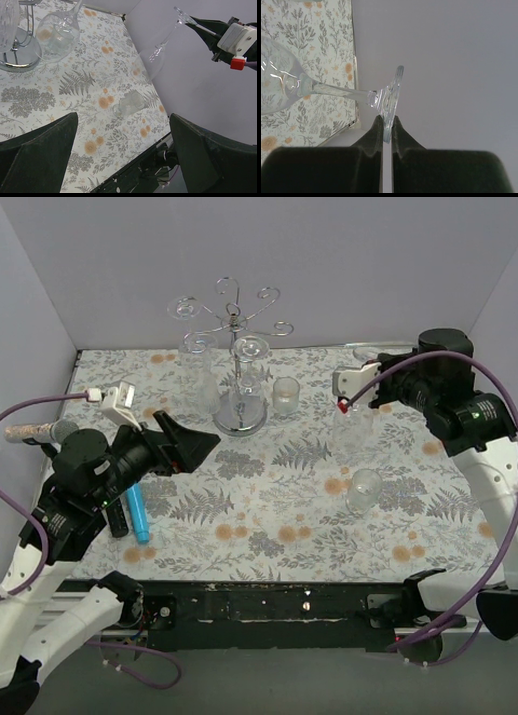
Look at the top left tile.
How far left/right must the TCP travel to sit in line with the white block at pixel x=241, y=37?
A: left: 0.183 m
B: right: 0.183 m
B

